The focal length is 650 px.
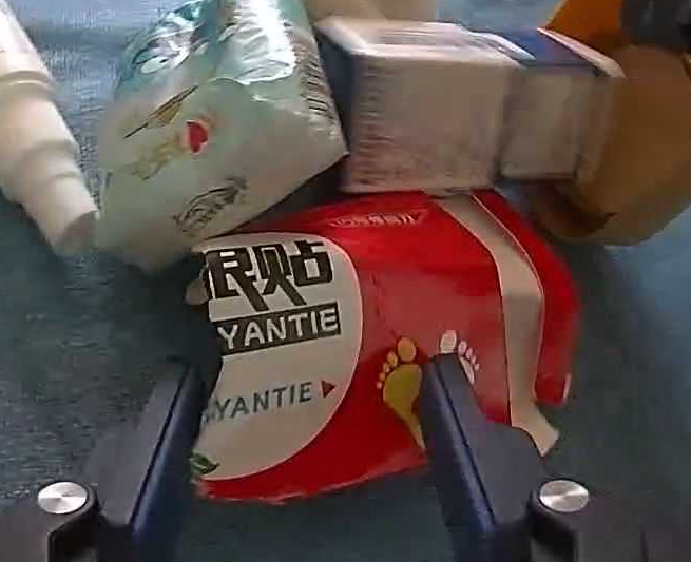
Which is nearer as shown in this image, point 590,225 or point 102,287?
point 102,287

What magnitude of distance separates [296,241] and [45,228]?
5.6cm

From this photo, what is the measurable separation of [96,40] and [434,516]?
0.171m

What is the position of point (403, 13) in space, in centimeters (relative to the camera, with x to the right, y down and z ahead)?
(1.7, -7.6, 17.3)

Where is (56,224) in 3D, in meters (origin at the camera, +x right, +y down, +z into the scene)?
(-0.061, -0.011, 0.127)

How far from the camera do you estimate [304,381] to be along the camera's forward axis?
111 mm

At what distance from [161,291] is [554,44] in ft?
0.365

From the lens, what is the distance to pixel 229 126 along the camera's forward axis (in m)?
0.110

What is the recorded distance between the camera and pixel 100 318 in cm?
13.9

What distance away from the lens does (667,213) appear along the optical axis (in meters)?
0.158

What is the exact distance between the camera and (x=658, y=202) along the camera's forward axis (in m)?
0.152

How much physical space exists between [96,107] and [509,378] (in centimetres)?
13.4

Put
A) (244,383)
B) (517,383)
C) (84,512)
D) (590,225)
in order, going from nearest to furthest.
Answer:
(84,512) → (244,383) → (517,383) → (590,225)

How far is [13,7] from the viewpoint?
0.616ft

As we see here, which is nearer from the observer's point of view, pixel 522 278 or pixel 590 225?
pixel 522 278

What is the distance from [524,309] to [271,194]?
0.057m

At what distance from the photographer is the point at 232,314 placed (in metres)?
0.110

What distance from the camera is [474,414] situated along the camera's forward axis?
100 mm

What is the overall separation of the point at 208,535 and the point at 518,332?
0.075m

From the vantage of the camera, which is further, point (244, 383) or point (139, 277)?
point (139, 277)

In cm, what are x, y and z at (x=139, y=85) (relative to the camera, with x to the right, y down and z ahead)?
(-4.3, -4.0, 12.5)

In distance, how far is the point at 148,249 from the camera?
0.402 feet

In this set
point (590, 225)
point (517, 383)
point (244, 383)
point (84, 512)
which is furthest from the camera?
point (590, 225)
